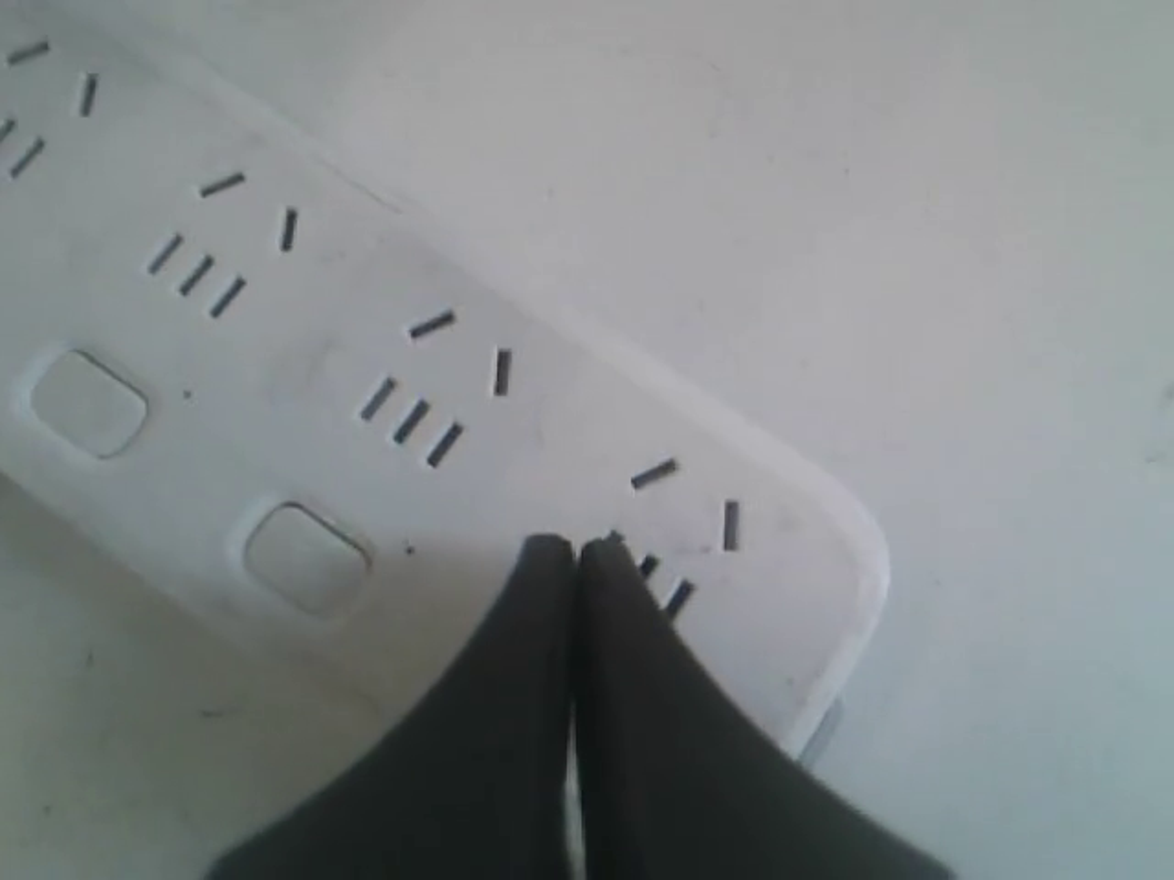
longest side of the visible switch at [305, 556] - 2 centimetres
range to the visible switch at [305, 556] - 15 centimetres
